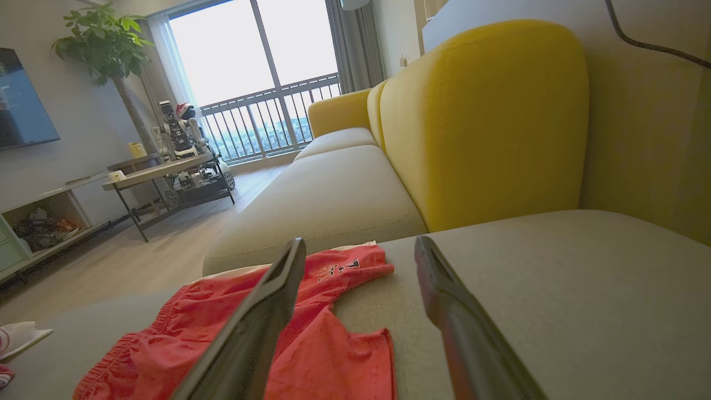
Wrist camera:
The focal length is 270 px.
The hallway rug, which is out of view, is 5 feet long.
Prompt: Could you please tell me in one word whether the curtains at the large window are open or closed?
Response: Open

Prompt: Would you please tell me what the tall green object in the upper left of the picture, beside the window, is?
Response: It is a tall leafy plant with a slim trunk.

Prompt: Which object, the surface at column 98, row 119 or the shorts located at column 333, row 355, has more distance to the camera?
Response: the surface at column 98, row 119

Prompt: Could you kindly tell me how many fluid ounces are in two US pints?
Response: There are 32 US fluid ounces in two US pints.

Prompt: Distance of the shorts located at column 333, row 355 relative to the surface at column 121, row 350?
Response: around 20.9 cm

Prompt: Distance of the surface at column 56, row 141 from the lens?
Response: around 205.4 cm

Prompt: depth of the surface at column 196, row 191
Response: around 248.5 cm

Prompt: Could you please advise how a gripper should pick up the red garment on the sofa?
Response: Pinch a raised fold of the fabric gently and lift slowly, so that the gripper doesn't catch the sofa cover underneath.

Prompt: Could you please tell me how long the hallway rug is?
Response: The hallway rug is 5 feet long.

